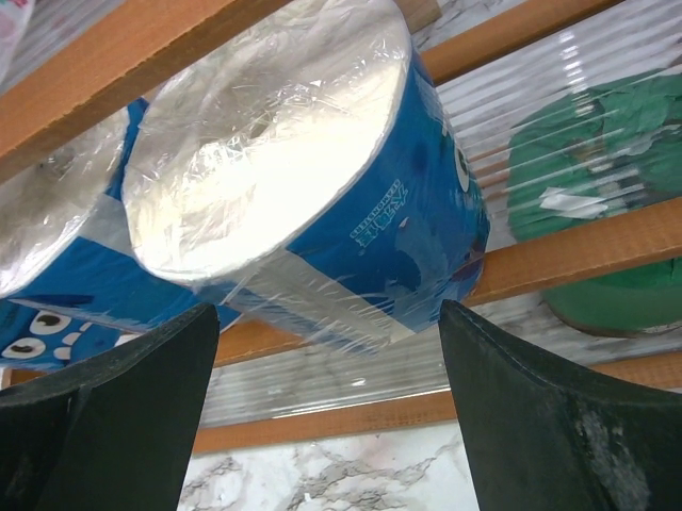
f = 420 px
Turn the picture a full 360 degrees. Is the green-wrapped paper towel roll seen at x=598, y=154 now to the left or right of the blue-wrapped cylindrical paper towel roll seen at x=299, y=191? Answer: right
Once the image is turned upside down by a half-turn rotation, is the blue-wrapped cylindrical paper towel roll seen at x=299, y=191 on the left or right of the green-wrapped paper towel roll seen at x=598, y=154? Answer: right
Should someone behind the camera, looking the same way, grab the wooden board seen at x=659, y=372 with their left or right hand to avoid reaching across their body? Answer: right
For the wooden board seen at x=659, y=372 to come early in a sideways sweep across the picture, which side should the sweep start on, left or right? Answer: right
